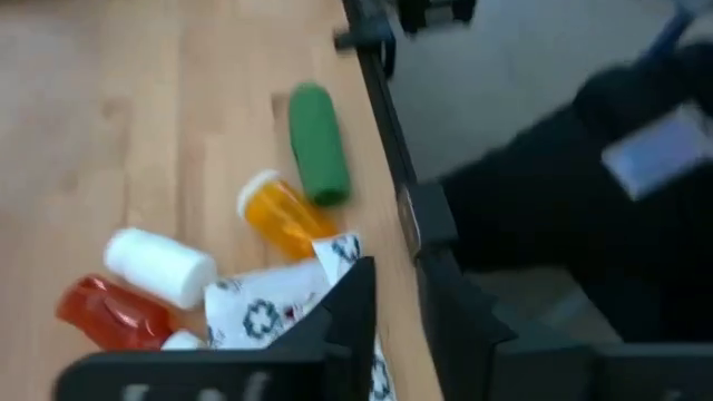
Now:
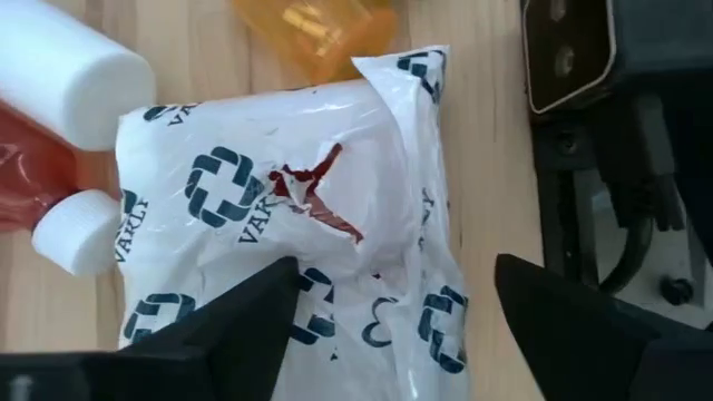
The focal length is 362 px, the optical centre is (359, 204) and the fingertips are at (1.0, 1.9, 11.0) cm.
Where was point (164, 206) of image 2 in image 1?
[233, 332]
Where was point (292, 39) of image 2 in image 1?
[288, 241]
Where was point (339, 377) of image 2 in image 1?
out of view
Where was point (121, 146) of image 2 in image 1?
[207, 303]
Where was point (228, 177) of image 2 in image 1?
[263, 313]
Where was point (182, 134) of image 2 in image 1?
[239, 294]
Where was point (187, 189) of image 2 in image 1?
[244, 322]
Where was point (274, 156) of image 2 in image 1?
[284, 300]
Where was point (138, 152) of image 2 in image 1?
[217, 305]
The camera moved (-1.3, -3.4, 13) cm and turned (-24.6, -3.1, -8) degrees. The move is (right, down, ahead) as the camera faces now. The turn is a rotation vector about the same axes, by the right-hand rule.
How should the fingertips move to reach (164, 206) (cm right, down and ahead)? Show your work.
Match in image 1: (233, 332)
Lens distortion: small
With the camera's turn undone = (233, 332) rotated by (24.6, 3.1, 8) degrees = (255, 155)
Disparity in x = 255 − 164 = 91 px
Pixels from centre = 255 − 359 = -104 px
Depth = (focal length × move right − pixels from centre × move ahead) ÷ disparity = (362 × (-1.3) − (-104) × 13) ÷ 91 = (-470.6 − (-1352)) ÷ 91 = 881.4 ÷ 91 = 9.7 cm
Right of the camera = (x − centre x) × depth ÷ focal length = (164 − 359) × 9.7 ÷ 362 = -5.2 cm
Down from the camera = (y − centre y) × depth ÷ focal length = (206 − 204) × 9.7 ÷ 362 = 0.1 cm
From the fingertips = (right, down, depth) − fingertips = (-5.2, 0.1, 9.7) − (1.0, 1.9, 11.0) = (-6.2, -1.8, -1.3) cm
Between the fingers? no
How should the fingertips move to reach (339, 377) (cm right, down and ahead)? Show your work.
Match in image 1: out of view, so can't triangulate
Estimated depth ≈ 9.2 cm
Right of the camera = (x − centre x) × depth ÷ focal length = (339 − 359) × 9.2 ÷ 362 = -0.5 cm
Down from the camera = (y − centre y) × depth ÷ focal length = (377 − 204) × 9.2 ÷ 362 = 4.4 cm
From the fingertips = (right, down, depth) − fingertips = (-0.5, 4.4, 9.2) − (1.0, 1.9, 11.0) = (-1.5, 2.5, -1.8) cm
Between the fingers? maybe
